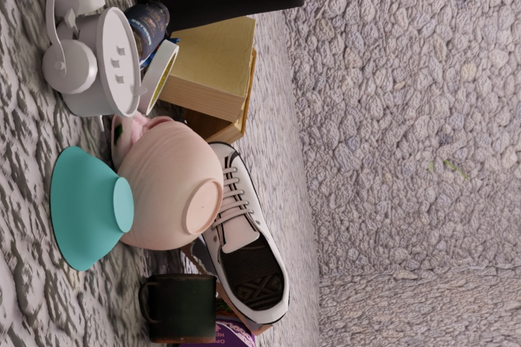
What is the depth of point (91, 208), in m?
0.609
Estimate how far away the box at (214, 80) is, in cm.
99.0
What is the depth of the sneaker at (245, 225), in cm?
80.8
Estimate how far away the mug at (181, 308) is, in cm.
80.0
